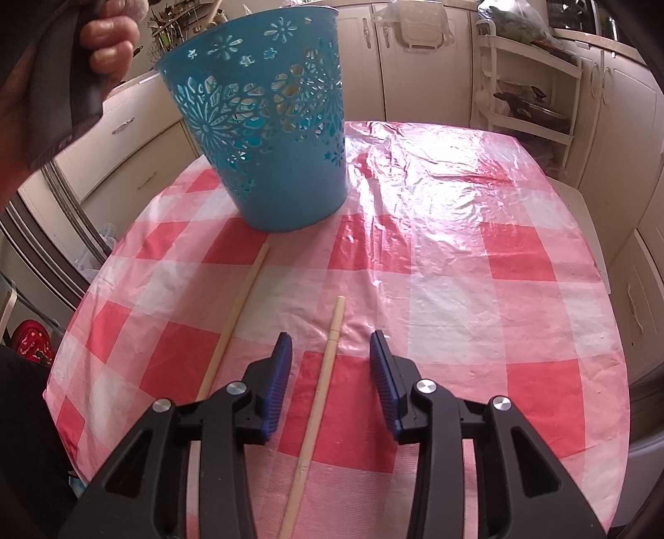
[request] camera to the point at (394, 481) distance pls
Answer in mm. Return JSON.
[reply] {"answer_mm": 84}
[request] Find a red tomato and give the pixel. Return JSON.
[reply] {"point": null}
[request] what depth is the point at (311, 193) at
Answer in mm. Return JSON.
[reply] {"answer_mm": 178}
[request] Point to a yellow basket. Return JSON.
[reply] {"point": null}
